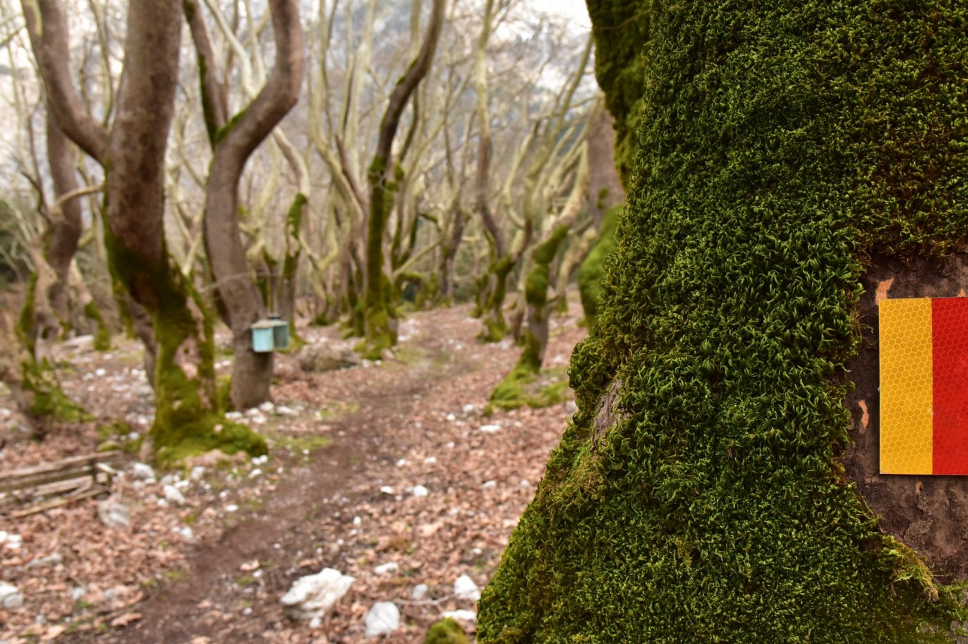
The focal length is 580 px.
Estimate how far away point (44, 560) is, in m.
4.13
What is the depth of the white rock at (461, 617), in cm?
334.2
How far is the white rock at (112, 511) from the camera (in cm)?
478.1
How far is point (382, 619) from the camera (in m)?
3.41
